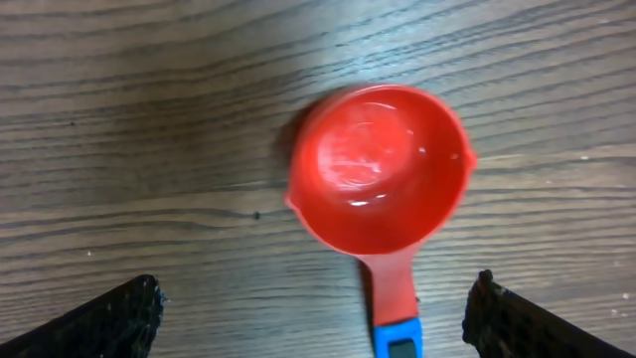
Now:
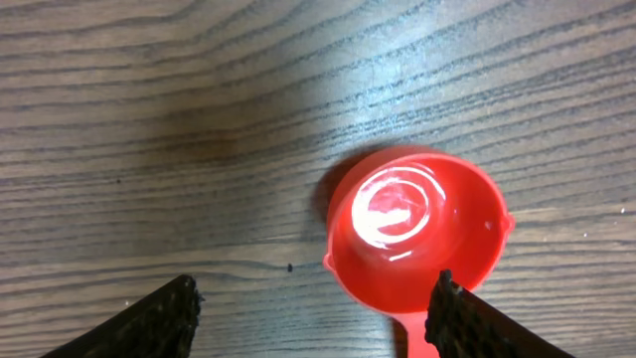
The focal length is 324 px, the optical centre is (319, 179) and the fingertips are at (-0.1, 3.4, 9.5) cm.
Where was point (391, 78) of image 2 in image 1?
[358, 15]
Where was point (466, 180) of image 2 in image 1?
[429, 114]
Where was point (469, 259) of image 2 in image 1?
[435, 198]
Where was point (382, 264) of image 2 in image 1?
[349, 209]
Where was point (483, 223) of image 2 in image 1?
[448, 160]
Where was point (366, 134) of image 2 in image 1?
[333, 76]
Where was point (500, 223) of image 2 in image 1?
[463, 159]
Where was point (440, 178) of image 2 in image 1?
[404, 114]
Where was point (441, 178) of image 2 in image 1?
[405, 114]
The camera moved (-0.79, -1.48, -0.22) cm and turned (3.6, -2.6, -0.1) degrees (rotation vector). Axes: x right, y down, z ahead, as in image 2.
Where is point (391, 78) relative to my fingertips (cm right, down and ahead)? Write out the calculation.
Match in image 1: (358, 15)
Lens distortion: small
Corrected for the turn = (358, 15) rotated by (-3.6, 2.6, 0.1) degrees = (372, 39)
Parallax in y = 39 - 78 = -39 px
Pixels from centre = 39 - 179 = -140 px
Depth = (focal length * move down - pixels from centre * move ahead) / parallax = (324 * (-1.48) - (-140) * (-0.22)) / (-39) = (-479.52 - 30.8) / (-39) = -510.32 / (-39) = 13.1 cm
Right of the camera = (x - centre x) * depth / focal length = (391 - 319) * 13.1 / 324 = 2.9 cm
Down from the camera = (y - centre y) * depth / focal length = (78 - 179) * 13.1 / 324 = -4.1 cm
Offset = (right, down, depth) - fingertips = (2.9, -4.1, 13.1) - (-0.1, 3.4, 9.5) = (3.0, -7.5, 3.6) cm
Between the fingers? no
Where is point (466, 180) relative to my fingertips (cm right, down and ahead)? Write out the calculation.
Match in image 1: (429, 114)
Lens distortion: small
Corrected for the turn = (429, 114) rotated by (-3.6, 2.6, 0.1) degrees = (444, 134)
Parallax in y = 134 - 180 = -46 px
Pixels from centre = 134 - 179 = -45 px
Depth = (focal length * move down - pixels from centre * move ahead) / parallax = (324 * (-1.48) - (-45) * (-0.22)) / (-46) = (-479.52 - 9.9) / (-46) = -489.42 / (-46) = 10.6 cm
Right of the camera = (x - centre x) * depth / focal length = (466 - 319) * 10.6 / 324 = 4.8 cm
Down from the camera = (y - centre y) * depth / focal length = (180 - 179) * 10.6 / 324 = 0.0 cm
Offset = (right, down, depth) - fingertips = (4.8, 0.0, 10.6) - (-0.1, 3.4, 9.5) = (4.9, -3.4, 1.1) cm
Between the fingers? no
